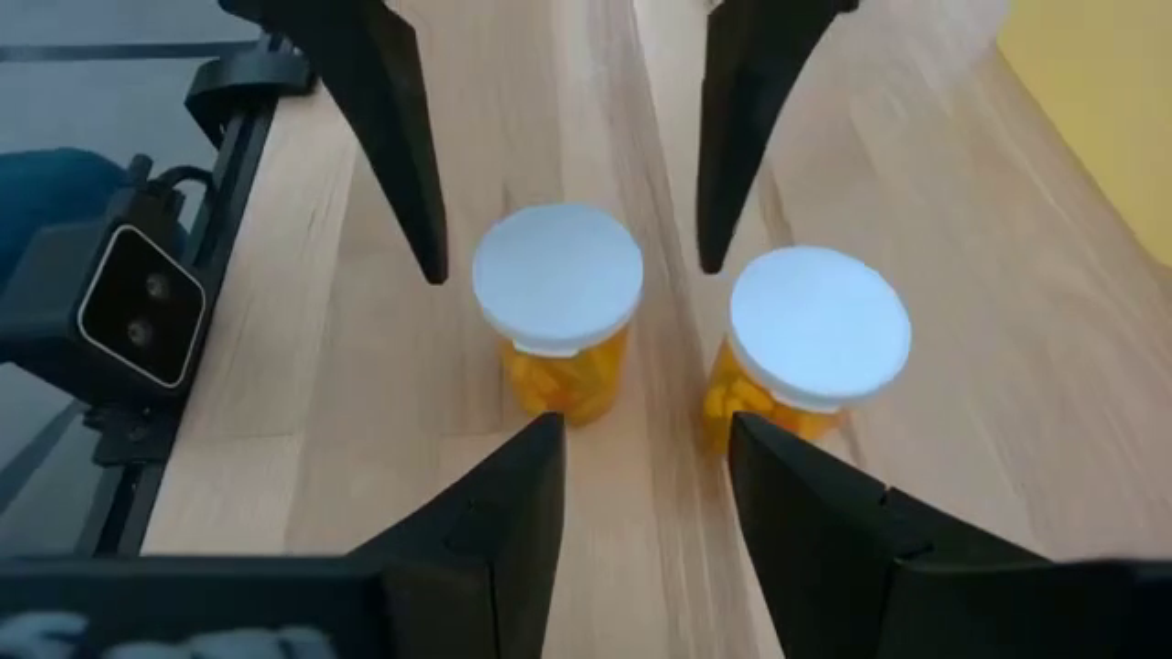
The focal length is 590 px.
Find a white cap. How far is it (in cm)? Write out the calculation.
Pixel: (559, 257)
Edge pixels: (484, 310), (634, 242)
Span in the image = √((634 − 484)² + (310 − 242)²) = 165 px
Physical span ≈ 4.4 cm
Depth = focal length × physical span ÷ span in the image = 590 × 4.4 ÷ 165 = 15.7 cm
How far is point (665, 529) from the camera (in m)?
0.19
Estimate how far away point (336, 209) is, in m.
0.25
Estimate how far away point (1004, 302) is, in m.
0.23
